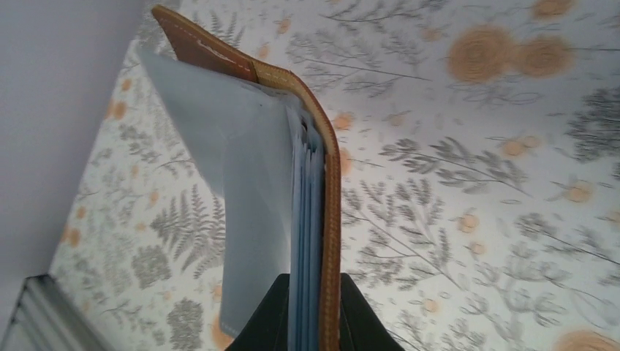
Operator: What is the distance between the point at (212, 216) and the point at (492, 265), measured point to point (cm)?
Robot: approximately 27 cm
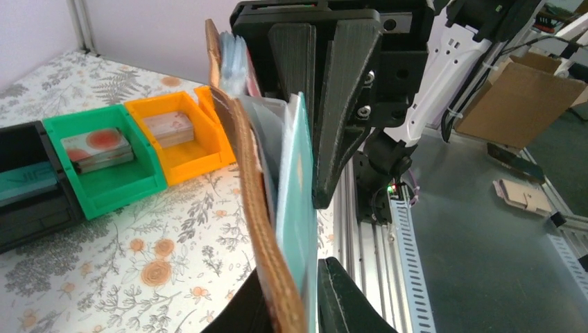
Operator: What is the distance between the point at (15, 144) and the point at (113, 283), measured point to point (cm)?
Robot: approximately 27 cm
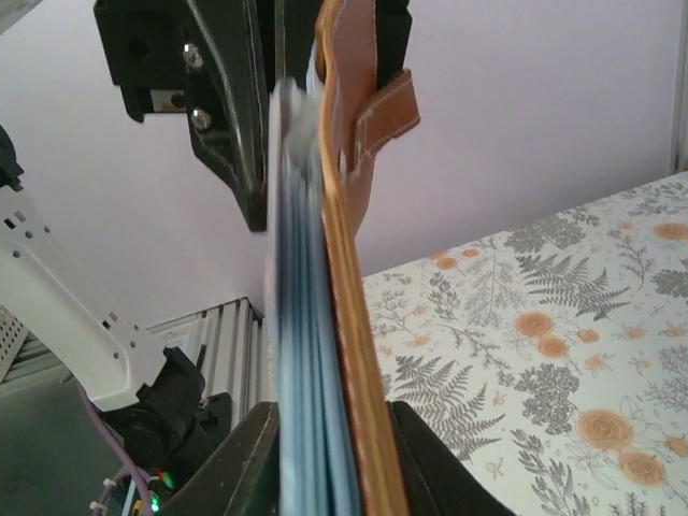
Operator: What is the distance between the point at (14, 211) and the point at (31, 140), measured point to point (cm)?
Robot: approximately 34 cm
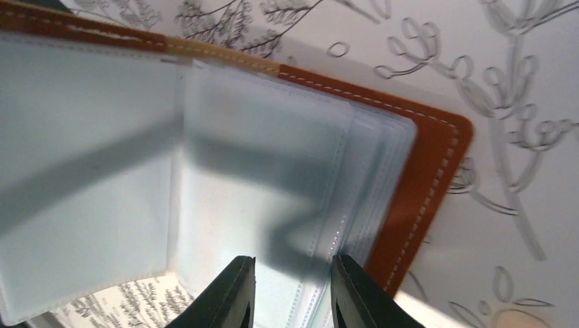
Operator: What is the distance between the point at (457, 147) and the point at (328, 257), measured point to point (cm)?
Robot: approximately 5 cm
